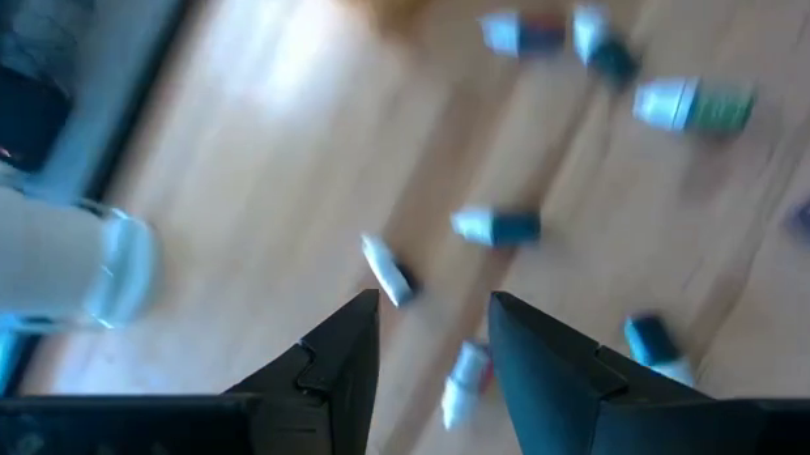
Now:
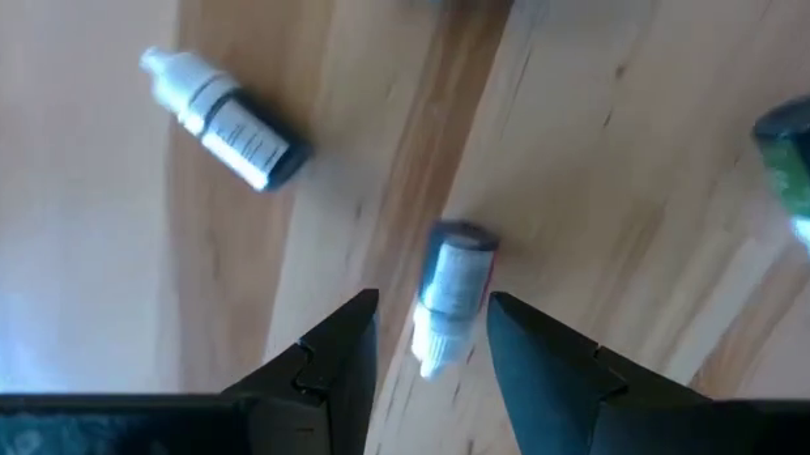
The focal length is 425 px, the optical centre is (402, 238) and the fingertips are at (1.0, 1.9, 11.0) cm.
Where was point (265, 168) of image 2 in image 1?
[398, 297]
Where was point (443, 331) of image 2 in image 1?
[460, 395]
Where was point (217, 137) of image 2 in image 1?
[383, 278]
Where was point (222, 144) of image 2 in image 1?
[384, 282]
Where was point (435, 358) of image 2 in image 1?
[453, 411]
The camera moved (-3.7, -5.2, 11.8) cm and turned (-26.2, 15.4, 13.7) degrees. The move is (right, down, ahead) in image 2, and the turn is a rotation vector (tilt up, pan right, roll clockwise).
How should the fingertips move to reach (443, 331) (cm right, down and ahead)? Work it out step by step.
Match in image 1: (460, 395)
Lens distortion: small
Without the rotation = (460, 395) rotated by (26.2, -15.4, -13.7) degrees = (355, 191)
Parallax in y = 191 - 331 = -140 px
Pixels from centre = 191 - 238 = -47 px
Depth = (focal length × move down - pixels from centre × move ahead) / parallax = (425 × (-5.2) - (-47) × 11.8) / (-140) = (-2210 - (-554.6)) / (-140) = -1655.4 / (-140) = 11.8 cm
Right of the camera = (x - centre x) × depth / focal length = (443 - 402) × 11.8 / 425 = 1.1 cm
Down from the camera = (y - centre y) × depth / focal length = (331 - 238) × 11.8 / 425 = 2.6 cm
Offset = (right, down, depth) - fingertips = (1.1, 2.6, 11.8) - (1.0, 1.9, 11.0) = (0.1, 0.7, 0.8) cm
Would the fingertips close on that exact spot? maybe
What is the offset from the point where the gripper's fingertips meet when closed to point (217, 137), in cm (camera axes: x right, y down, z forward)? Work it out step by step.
Match in image 1: (383, 278)
Lens distortion: small
Without the rotation = (383, 278) rotated by (26.2, -15.4, -13.7) degrees = (244, 93)
Parallax in y = 93 - 137 = -44 px
Pixels from centre = 93 - 238 = -145 px
Depth = (focal length × move down - pixels from centre × move ahead) / parallax = (425 × (-5.2) - (-145) × 11.8) / (-44) = (-2210 - (-1711)) / (-44) = -499 / (-44) = 11.3 cm
Right of the camera = (x - centre x) × depth / focal length = (217 - 402) × 11.3 / 425 = -4.9 cm
Down from the camera = (y - centre y) × depth / focal length = (137 - 238) × 11.3 / 425 = -2.7 cm
Offset = (right, down, depth) - fingertips = (-4.9, -2.7, 11.3) - (1.0, 1.9, 11.0) = (-5.9, -4.6, 0.3) cm
Would the fingertips close on that exact spot? no
